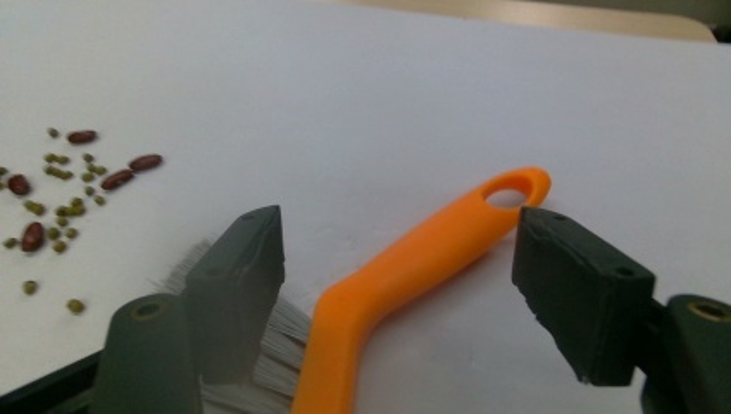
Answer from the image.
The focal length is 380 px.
farther from camera: the spot at (83,85) or the spot at (288,125)?
a) the spot at (288,125) b) the spot at (83,85)
-> b) the spot at (83,85)
Depth estimate for the spot at (37,156), please.
a) 30.1 inches b) 7.9 inches c) 58.9 inches d) 15.4 inches
-> b) 7.9 inches
distance camera the spot at (231,180)
a) 11.7 inches b) 7.3 inches
-> b) 7.3 inches
What is the Euclidean distance between the spot at (231,180) and the spot at (699,357)?
a) 7.0 inches b) 13.2 inches
-> a) 7.0 inches
what is distance of the spot at (342,390) to the camera
a) 4.1 inches b) 15.5 inches c) 8.0 inches d) 2.1 inches
-> a) 4.1 inches
What's the depth of the spot at (242,183) in this frame?
a) 4.4 inches b) 7.3 inches
-> b) 7.3 inches
